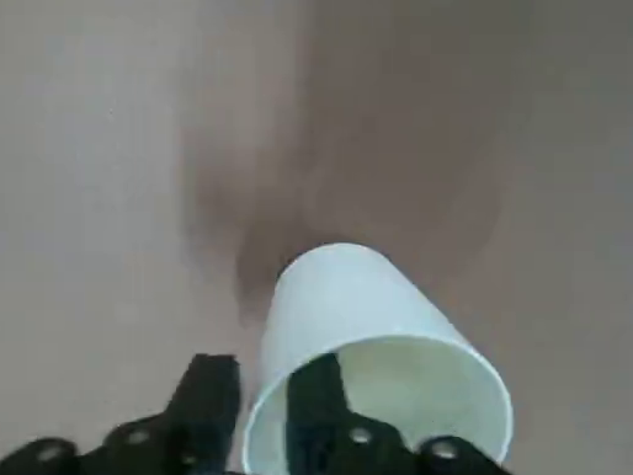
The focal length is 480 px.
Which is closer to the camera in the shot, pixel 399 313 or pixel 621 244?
pixel 399 313

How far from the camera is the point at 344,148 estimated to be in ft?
0.61

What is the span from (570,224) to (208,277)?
0.16 metres

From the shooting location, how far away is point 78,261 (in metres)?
0.19

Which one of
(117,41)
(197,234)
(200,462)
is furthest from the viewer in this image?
(197,234)

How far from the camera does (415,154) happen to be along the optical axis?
7.46 inches

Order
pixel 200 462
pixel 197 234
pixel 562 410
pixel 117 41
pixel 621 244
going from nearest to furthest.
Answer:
pixel 200 462, pixel 117 41, pixel 197 234, pixel 621 244, pixel 562 410

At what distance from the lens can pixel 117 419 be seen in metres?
0.22

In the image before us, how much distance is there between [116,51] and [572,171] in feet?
0.60

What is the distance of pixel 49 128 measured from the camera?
0.562 feet

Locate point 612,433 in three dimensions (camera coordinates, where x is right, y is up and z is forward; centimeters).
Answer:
(15.7, -10.4, 25.9)

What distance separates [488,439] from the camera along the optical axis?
0.15 meters

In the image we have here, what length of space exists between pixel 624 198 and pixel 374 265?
0.12 m

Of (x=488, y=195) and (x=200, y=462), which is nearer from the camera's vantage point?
(x=200, y=462)

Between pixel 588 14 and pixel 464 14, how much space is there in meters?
0.05

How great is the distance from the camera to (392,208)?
7.77 inches

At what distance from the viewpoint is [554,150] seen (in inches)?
7.67

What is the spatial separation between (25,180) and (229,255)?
0.274 ft

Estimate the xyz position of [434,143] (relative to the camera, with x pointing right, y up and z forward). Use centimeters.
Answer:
(4.6, 3.7, 18.9)

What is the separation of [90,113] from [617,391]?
0.28 meters

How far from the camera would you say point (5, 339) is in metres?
0.20

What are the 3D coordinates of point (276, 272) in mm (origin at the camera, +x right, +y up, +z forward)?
(-17, -15, 203)
